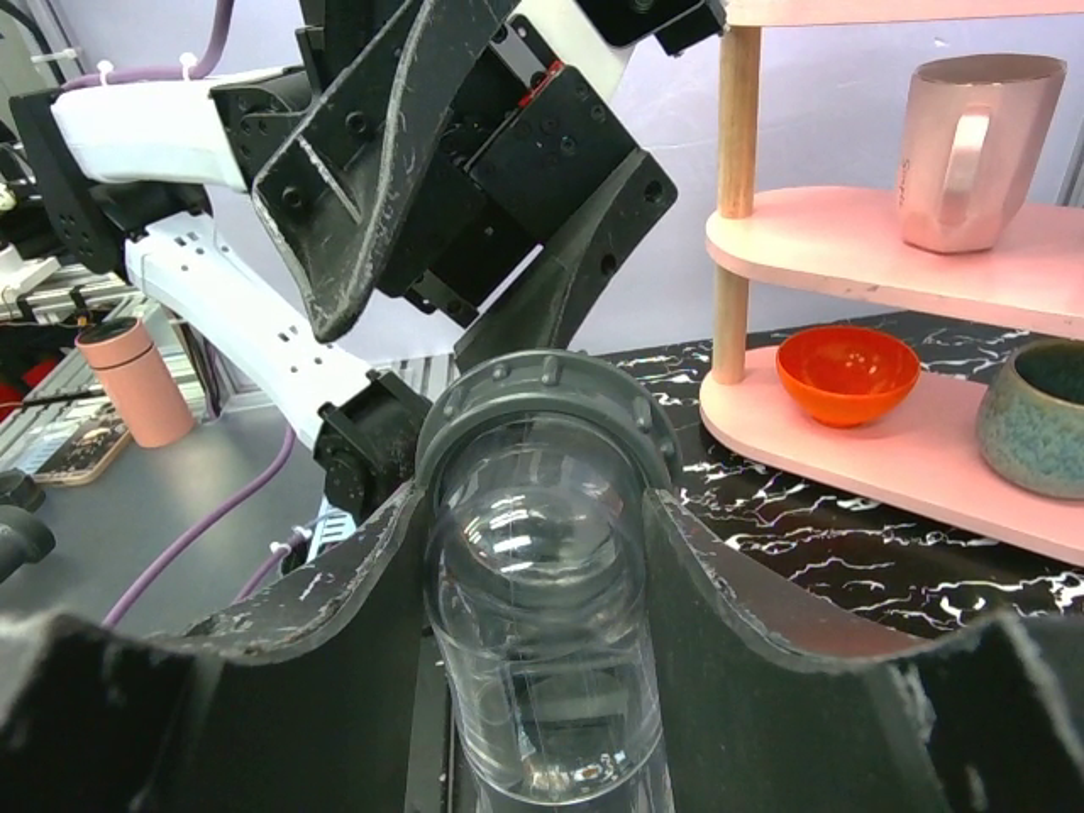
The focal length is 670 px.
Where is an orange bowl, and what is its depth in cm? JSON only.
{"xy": [849, 373], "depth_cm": 57.7}
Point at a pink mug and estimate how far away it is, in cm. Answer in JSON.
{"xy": [979, 110], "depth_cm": 37.5}
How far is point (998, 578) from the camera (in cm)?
46.2
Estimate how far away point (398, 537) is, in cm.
10.9
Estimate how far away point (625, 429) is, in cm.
14.1
